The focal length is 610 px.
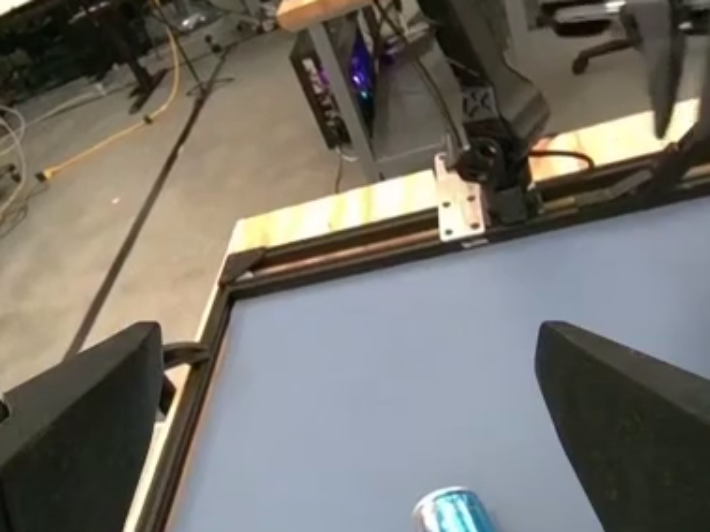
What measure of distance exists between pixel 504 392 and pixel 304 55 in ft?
6.555

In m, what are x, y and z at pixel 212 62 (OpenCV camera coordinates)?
(-0.961, -1.366, 3.948)

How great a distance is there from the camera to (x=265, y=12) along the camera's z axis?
12.029ft

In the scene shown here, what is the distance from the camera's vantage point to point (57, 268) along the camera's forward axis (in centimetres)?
260.7

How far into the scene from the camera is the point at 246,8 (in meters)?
3.654

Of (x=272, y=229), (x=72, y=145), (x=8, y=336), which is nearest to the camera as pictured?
(x=272, y=229)

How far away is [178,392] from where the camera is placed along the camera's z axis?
661 millimetres

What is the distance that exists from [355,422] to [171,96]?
3.656 meters

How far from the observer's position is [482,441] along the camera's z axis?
1.707 feet

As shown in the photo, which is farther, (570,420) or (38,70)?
(38,70)

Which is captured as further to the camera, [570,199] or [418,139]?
[418,139]

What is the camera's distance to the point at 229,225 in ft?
7.770

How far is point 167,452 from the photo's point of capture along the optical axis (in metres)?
0.599

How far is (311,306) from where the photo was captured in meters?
0.710

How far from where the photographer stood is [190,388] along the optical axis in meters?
0.656

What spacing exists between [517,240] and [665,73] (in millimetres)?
296

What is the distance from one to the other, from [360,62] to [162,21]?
1830 mm

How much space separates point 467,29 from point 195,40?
3.815 m

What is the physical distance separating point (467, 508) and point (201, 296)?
5.750 feet

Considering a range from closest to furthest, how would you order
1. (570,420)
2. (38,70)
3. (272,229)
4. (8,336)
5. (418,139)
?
(570,420), (272,229), (418,139), (8,336), (38,70)

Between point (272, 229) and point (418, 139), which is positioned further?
point (418, 139)

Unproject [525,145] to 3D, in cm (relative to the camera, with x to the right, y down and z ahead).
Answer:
(16.9, -12.2, 62.4)

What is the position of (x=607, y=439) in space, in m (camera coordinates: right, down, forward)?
(0.036, 0.025, 0.091)
